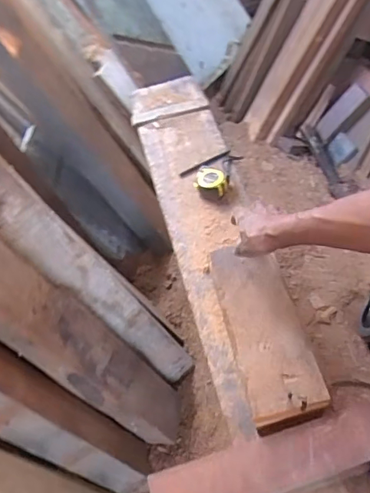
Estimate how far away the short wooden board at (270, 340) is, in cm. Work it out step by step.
Opposite edges: (233, 246), (291, 424)
Physical size ≈ 30.5 cm
Size in the image = √((291 − 233)² + (424 − 246)²) = 187 px
Focal length ≈ 470 px
Distance = focal length × physical size ÷ size in the image = 470 × 30.5 ÷ 187 = 76.7 cm
